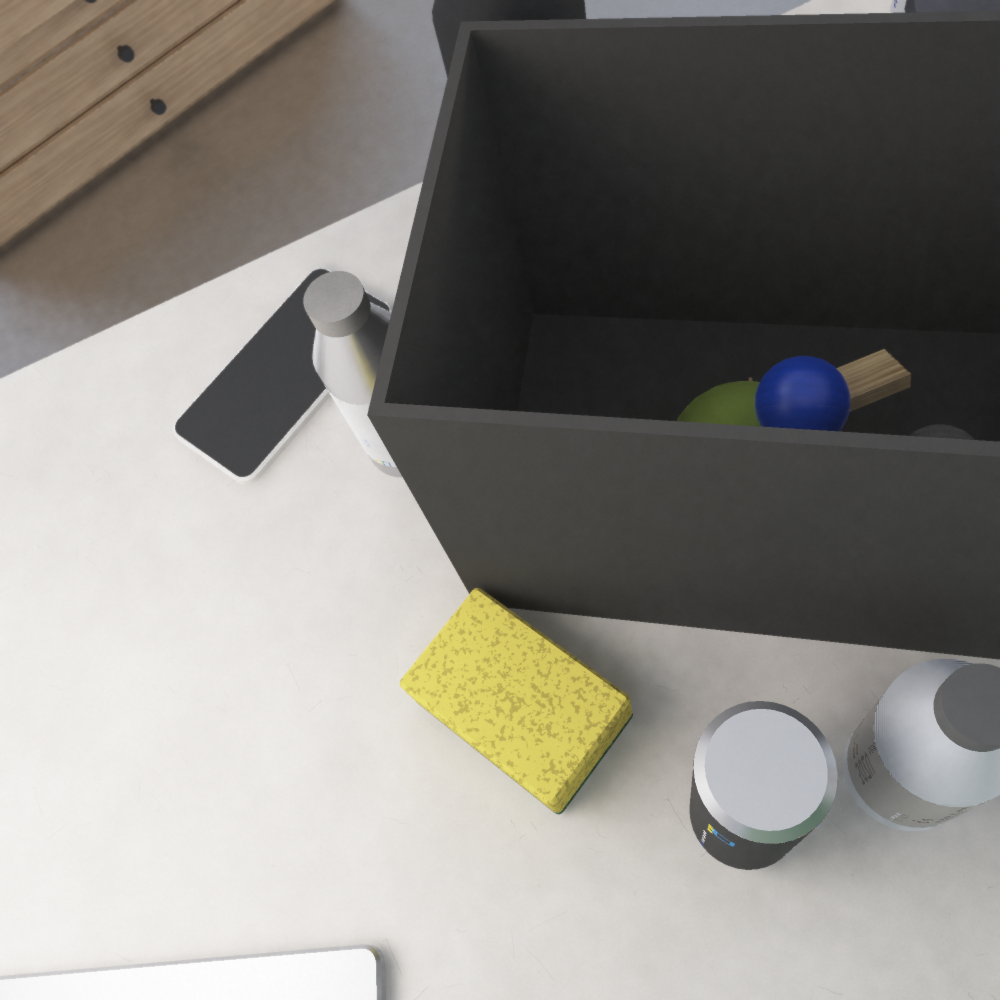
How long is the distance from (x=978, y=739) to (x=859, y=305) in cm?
29.6

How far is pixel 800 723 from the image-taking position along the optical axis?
1.248 ft

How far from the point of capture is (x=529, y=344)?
62.7 centimetres

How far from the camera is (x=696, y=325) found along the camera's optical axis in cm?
61.3

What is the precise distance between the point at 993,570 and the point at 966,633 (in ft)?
0.279

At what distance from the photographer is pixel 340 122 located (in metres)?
1.800

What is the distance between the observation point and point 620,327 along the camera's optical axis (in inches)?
24.46

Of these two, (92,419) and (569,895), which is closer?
(569,895)

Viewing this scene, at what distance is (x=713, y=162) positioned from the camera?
0.490 m

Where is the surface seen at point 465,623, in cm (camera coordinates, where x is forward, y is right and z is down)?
(52.0, -1.8, 6.4)

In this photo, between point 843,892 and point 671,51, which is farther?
point 843,892

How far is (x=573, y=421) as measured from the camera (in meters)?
0.352

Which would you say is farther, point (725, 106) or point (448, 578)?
point (448, 578)

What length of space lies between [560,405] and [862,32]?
0.860 ft

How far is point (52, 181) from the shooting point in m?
1.778

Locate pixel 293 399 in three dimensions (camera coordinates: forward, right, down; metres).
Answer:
(0.632, -0.131, -0.064)

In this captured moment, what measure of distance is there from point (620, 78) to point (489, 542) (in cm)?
22.0

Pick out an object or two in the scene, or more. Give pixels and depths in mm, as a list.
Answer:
- sponge [518, 699]: 499 mm
- phone [260, 394]: 637 mm
